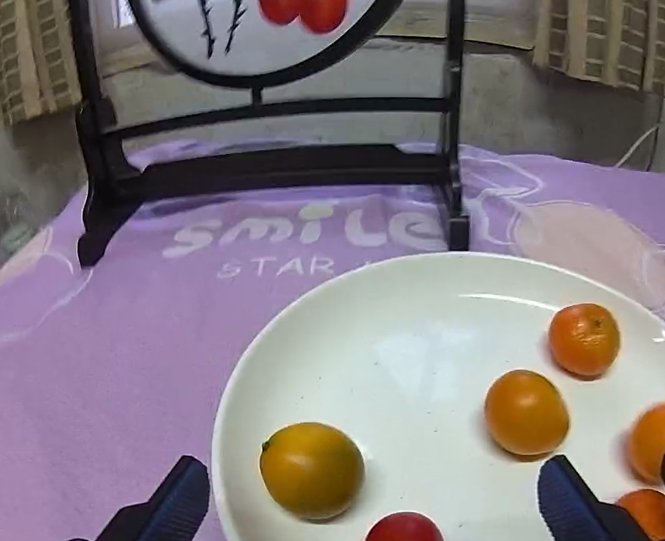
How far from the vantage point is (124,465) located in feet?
0.621

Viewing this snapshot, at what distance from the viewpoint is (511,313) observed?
0.252 metres

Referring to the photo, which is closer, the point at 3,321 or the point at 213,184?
the point at 3,321

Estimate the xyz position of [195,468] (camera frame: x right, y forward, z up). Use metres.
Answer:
(-0.036, 0.099, -0.049)

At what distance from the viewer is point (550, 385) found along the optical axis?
17.0 cm

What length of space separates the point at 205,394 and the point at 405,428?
0.110m

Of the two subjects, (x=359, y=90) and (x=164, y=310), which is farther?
(x=359, y=90)

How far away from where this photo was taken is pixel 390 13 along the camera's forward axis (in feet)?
0.943

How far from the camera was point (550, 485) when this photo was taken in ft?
0.297

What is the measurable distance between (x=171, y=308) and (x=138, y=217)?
20.2 centimetres

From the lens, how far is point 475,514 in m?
0.154

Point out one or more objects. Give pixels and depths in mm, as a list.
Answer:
- yellow-orange fruit (312, 470): 146 mm

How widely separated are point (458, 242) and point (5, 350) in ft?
1.224

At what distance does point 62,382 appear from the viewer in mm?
239

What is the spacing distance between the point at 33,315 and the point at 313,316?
24.7 centimetres

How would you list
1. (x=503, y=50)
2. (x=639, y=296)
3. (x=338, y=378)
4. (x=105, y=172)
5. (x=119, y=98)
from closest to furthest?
1. (x=338, y=378)
2. (x=639, y=296)
3. (x=105, y=172)
4. (x=503, y=50)
5. (x=119, y=98)

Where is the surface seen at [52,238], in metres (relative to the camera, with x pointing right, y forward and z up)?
(-0.304, 0.407, 0.047)

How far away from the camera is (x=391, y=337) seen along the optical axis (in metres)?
0.247
